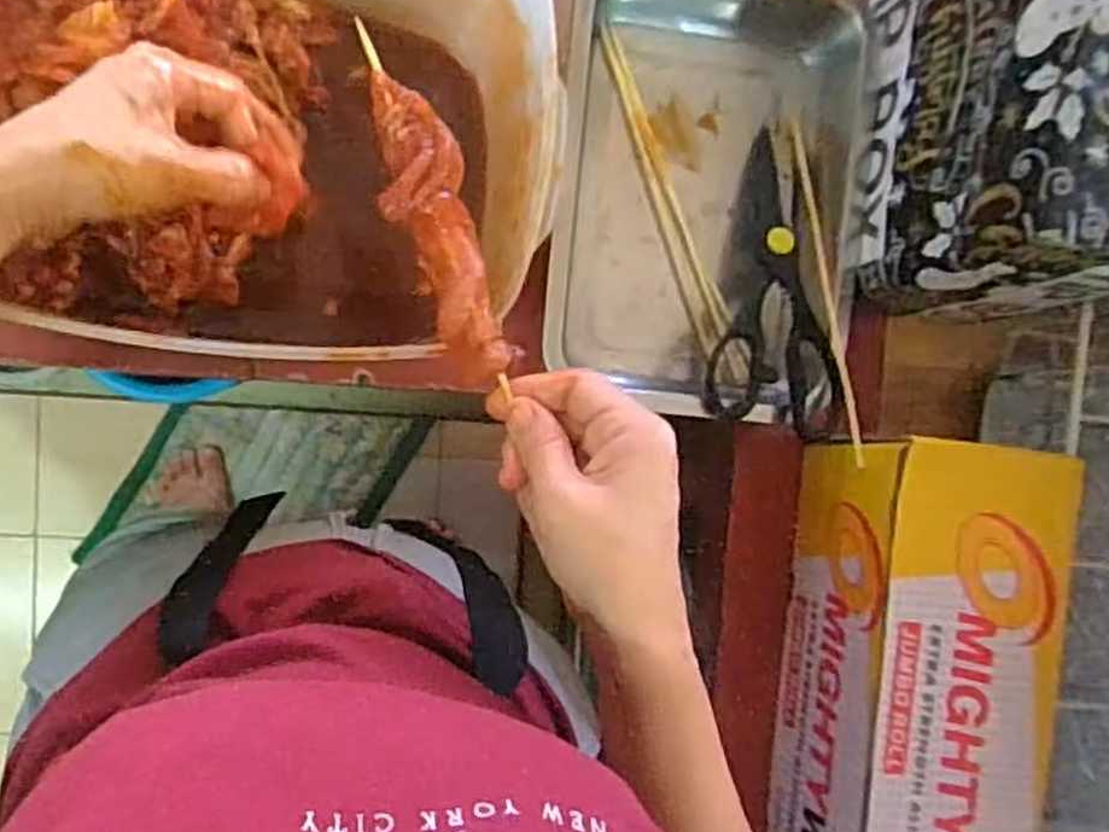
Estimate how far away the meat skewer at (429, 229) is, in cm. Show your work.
Endpoints: (358, 18), (507, 399)
True size: about 18.0 cm
Size in pixels = sqrt((507 - 358)^2 + (399 - 18)^2) = 409 px
Focal length: about 870 px
Distance from the camera = focal length * true size / size in pixels = 870 * 18.0 / 409 = 38.3 cm
